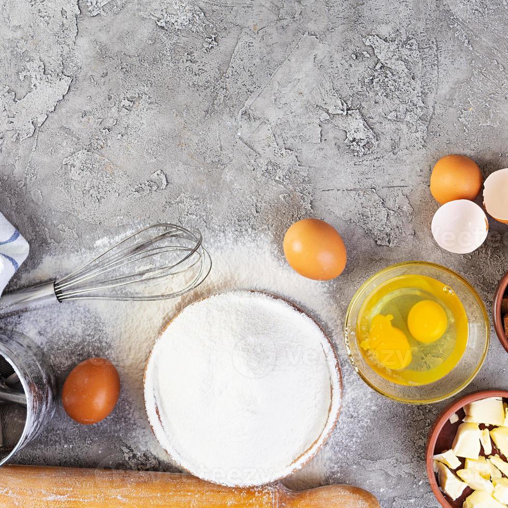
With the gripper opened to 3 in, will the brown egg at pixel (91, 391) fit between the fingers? Yes
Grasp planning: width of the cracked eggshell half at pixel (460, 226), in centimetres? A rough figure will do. 5
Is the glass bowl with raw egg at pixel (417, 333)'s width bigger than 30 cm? No
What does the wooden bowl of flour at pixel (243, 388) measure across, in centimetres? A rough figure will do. 16
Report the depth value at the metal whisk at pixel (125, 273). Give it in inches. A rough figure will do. 23
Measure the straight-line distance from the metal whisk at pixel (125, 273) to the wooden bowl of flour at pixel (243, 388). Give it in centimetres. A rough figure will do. 15
